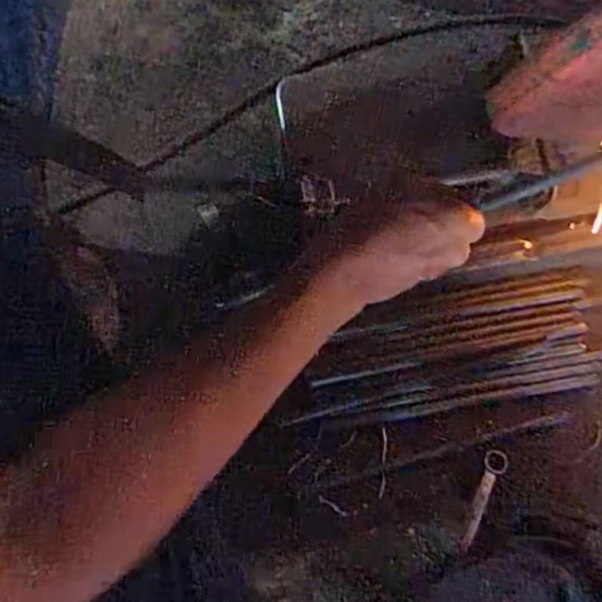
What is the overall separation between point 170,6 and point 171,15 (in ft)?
0.040

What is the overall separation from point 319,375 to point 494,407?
19.8 centimetres

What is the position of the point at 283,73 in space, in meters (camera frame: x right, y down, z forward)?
(-0.021, -0.280, 0.731)

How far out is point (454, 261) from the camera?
1.299 ft

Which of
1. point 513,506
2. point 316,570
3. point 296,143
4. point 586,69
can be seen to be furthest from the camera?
point 296,143

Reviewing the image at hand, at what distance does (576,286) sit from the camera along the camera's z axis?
66.3 cm

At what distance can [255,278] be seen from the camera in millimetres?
674

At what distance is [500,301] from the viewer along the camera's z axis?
665 millimetres

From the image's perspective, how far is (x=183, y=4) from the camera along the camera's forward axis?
747 mm

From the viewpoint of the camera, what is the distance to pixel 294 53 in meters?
0.736

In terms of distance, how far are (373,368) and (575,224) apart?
26.2cm

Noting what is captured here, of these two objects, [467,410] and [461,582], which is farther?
[467,410]

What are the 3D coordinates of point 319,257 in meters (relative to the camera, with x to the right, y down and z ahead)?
(0.021, -0.050, 0.672)

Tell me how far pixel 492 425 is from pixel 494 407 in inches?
0.77

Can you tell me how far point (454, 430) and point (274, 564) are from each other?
0.241 meters

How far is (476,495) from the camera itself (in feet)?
2.039

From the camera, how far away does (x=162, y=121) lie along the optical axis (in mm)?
718

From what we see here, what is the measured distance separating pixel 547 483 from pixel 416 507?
0.145m

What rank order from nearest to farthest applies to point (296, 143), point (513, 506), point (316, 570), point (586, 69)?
point (586, 69) < point (316, 570) < point (513, 506) < point (296, 143)

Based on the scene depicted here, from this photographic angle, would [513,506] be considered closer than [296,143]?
Yes

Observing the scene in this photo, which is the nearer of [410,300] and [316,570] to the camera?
[316,570]

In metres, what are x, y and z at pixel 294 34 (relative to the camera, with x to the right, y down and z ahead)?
(-0.007, -0.333, 0.741)

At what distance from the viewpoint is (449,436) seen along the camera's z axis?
64.8cm
